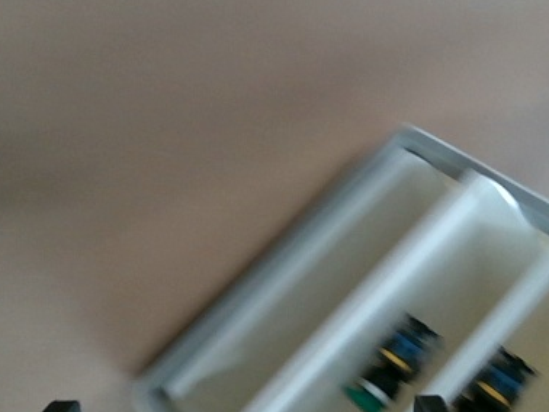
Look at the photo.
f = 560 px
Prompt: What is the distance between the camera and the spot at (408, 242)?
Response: The camera is 355mm from the spot at (408, 242).

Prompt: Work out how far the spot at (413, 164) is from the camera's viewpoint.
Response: The depth is 403mm.

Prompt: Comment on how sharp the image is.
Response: Blurry overall.

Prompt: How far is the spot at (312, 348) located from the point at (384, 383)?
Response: Around 90mm, point to point.

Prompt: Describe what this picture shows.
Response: A pale tray with a grey rim and long compartments sits on a brownish surface, holding two small dark objects with blue and yellow parts, one of which has a green end.

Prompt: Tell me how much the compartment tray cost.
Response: Can't tell from the photo.

